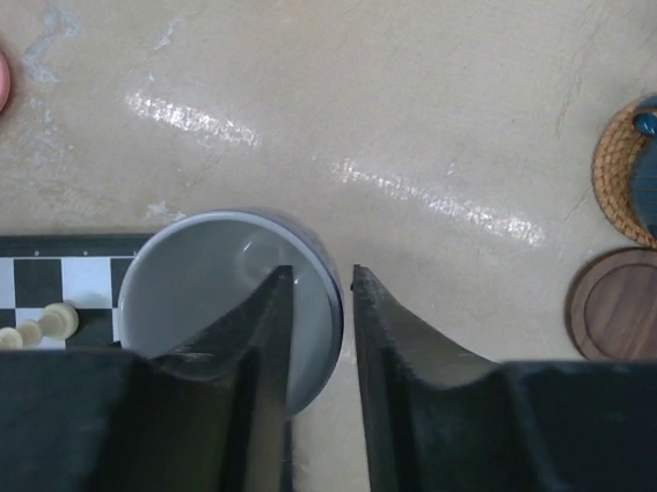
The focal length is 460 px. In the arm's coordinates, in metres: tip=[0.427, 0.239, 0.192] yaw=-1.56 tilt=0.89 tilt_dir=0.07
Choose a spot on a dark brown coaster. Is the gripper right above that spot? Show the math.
Dark brown coaster: pixel (627, 306)
Going straight down, the gripper lands at: (343, 249)
Gap right in the picture ~ 0.194 m
Gap up in the picture ~ -0.038 m
Picture right, in the arm's axes = (cos(yaw), sin(yaw)) = (cos(-1.56), sin(-1.56)) = (0.011, -1.000)
Picture up, in the arm's axes = (-sin(yaw), cos(yaw)) = (1.000, 0.011)
Move = gap right * picture right + gap up * picture up = 0.194 * (0.011, -1.000) + (-0.038) * (1.000, 0.011) = (-0.036, -0.194) m
New position = tip + move = (0.427, 0.239) + (-0.036, -0.194) = (0.391, 0.045) m
Distance to move = sqrt((-0.036)**2 + (-0.194)**2) = 0.197 m
Lined up (within 0.02 m)? 0.197 >= 0.02, so no
